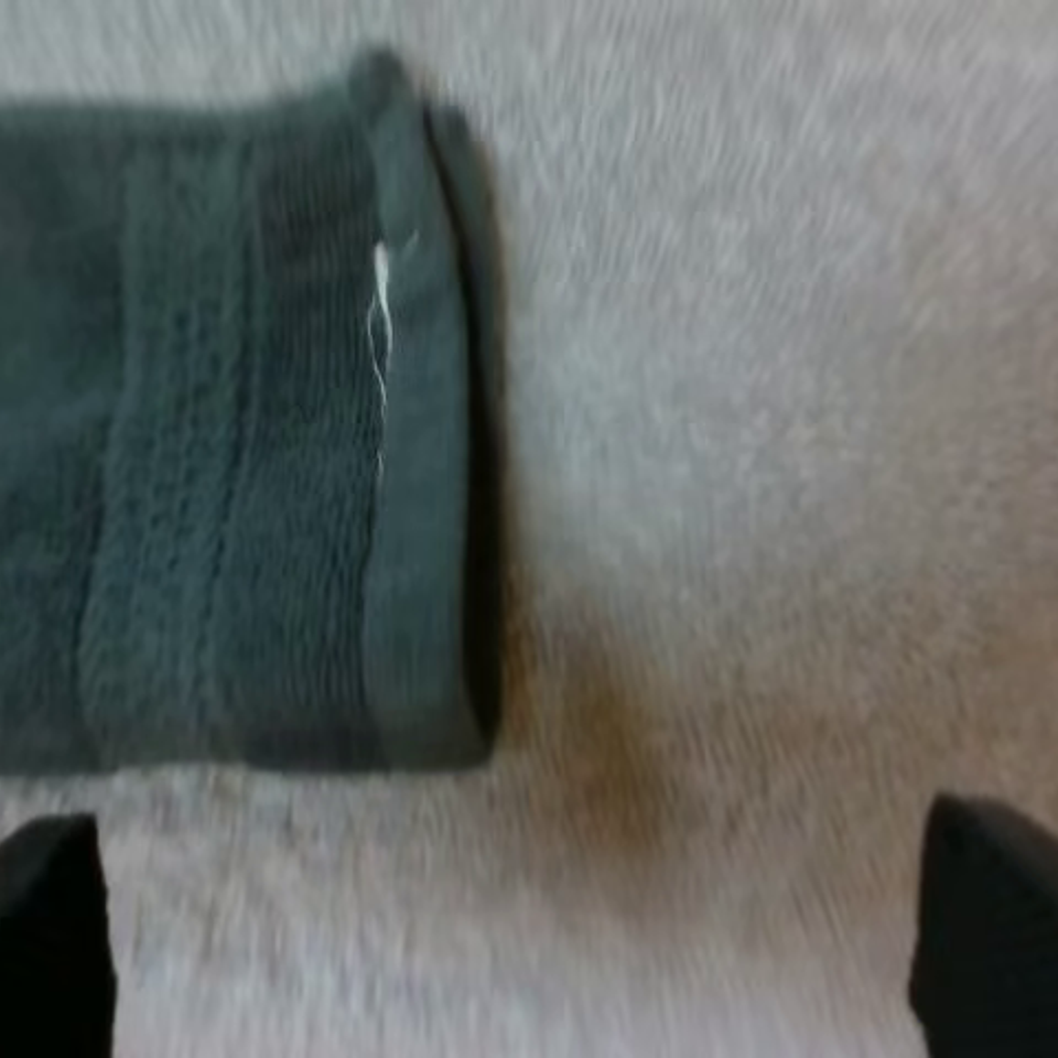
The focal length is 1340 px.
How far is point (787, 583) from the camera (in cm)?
25.2
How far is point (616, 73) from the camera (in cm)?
26.8
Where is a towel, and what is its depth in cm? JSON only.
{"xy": [106, 397], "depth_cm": 27.5}
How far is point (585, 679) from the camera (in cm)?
25.7
